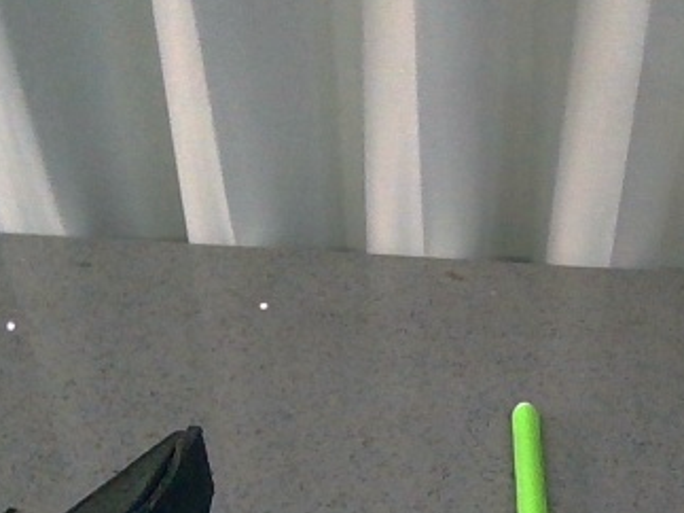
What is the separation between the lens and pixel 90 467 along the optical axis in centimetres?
48.3

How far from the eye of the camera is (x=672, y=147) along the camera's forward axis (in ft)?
2.00

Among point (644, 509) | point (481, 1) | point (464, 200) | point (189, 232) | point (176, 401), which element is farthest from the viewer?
point (189, 232)

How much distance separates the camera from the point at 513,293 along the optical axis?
2.043ft

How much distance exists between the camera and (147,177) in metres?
0.72

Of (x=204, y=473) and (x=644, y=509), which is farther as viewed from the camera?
(x=644, y=509)

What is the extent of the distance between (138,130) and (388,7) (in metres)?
0.24

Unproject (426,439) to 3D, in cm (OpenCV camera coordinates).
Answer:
(5.0, 10.7, 48.7)

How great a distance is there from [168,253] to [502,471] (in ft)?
1.13

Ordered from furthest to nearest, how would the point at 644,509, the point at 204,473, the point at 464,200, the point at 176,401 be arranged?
the point at 464,200, the point at 176,401, the point at 644,509, the point at 204,473

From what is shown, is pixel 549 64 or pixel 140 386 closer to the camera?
pixel 140 386

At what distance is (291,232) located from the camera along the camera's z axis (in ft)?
2.34

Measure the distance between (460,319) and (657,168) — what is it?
189 mm

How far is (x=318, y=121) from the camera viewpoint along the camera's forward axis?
68.0cm

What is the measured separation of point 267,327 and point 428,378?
0.12m

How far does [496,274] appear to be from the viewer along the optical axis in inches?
25.54

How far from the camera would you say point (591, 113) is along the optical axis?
59.0cm

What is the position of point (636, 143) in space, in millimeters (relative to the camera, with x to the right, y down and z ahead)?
(212, -82, 589)

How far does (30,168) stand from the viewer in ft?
2.27

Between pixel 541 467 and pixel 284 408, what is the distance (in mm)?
160

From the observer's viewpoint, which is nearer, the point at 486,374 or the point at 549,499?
the point at 549,499

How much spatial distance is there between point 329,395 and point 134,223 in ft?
0.96

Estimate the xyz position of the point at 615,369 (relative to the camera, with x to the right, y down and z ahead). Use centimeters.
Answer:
(17.9, 7.4, 53.5)
